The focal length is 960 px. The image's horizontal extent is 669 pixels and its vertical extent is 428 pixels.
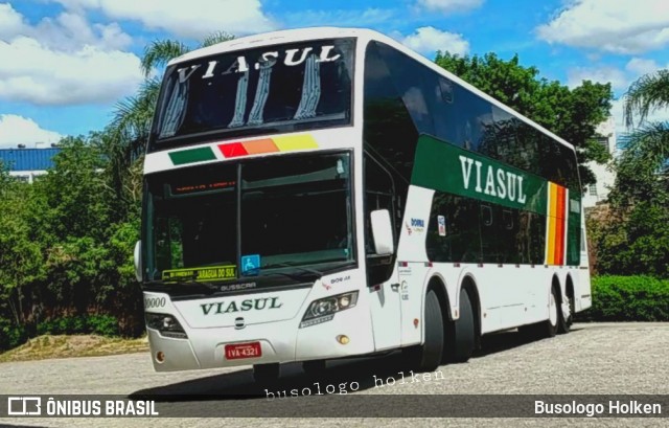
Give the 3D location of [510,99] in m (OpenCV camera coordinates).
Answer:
(7.31, -4.73, 39.94)

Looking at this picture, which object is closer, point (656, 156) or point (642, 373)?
point (642, 373)

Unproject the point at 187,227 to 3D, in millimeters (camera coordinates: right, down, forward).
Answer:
(-1696, 157, 11109)

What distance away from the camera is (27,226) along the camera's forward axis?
27844mm

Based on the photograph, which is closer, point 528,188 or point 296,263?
point 296,263

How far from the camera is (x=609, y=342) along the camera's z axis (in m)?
17.3

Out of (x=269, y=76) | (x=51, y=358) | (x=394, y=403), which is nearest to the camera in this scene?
(x=394, y=403)

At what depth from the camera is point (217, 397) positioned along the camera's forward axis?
38.4ft

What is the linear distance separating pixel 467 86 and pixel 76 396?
25.1 ft

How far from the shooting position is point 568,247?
2116cm

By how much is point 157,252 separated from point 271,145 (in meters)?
1.84

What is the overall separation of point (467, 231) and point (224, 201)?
473 cm

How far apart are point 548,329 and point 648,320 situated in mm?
8669

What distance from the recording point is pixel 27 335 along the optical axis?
26375 mm

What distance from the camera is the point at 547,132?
20422mm

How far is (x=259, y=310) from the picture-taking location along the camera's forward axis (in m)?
10.6

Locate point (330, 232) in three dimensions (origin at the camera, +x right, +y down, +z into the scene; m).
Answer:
(-0.04, 0.21, 10.72)

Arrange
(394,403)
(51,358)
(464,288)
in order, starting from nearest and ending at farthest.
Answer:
(394,403)
(464,288)
(51,358)

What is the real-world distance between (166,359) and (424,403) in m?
3.21

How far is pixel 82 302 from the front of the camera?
26922mm

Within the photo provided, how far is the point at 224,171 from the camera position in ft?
36.3

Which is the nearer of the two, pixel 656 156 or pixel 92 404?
pixel 92 404

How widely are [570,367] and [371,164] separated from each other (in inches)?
157
